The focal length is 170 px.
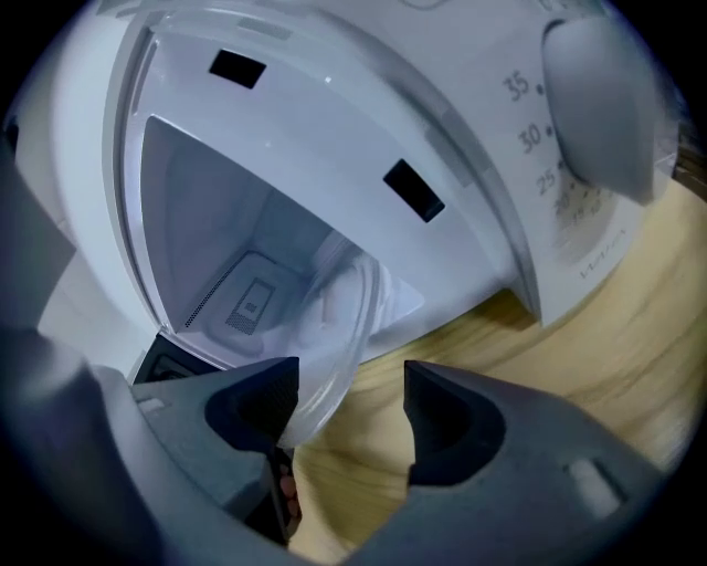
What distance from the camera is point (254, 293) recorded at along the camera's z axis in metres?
0.340

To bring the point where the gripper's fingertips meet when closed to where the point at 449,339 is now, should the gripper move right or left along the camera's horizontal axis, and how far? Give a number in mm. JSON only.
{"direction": "right", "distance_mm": 81}

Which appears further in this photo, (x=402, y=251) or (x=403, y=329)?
(x=403, y=329)

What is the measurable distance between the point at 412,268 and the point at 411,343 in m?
0.091

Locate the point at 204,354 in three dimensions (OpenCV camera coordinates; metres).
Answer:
(-0.229, 0.116, 0.199)

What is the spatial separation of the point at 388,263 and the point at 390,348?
86 millimetres

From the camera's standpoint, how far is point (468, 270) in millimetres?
75

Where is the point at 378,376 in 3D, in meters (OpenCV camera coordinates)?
(0.027, 0.094, 0.149)

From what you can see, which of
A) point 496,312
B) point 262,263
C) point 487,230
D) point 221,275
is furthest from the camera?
point 262,263

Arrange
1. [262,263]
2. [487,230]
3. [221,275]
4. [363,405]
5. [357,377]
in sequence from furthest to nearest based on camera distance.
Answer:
1. [262,263]
2. [221,275]
3. [357,377]
4. [363,405]
5. [487,230]

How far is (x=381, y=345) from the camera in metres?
0.128

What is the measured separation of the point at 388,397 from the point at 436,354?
0.190 ft

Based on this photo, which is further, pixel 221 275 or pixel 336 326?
pixel 221 275

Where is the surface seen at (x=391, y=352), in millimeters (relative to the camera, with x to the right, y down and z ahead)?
(39, 69, 151)

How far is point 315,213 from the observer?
63 mm

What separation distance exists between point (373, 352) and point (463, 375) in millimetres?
89

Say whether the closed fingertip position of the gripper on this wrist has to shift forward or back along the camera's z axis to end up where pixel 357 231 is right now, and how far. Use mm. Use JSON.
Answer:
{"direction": "back", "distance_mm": 40}

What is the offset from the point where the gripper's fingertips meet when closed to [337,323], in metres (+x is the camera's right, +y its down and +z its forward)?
(-0.007, -0.008, 0.064)

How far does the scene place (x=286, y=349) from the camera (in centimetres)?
26.2

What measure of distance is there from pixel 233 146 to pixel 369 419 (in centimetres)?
20.5

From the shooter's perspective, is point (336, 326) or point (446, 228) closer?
point (446, 228)

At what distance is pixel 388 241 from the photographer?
2.71 inches

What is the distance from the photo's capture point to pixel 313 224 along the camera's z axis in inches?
13.81

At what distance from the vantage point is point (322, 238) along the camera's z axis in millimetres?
373

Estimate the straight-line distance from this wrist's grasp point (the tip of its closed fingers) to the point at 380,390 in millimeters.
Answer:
68

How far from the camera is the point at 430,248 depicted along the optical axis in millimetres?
69
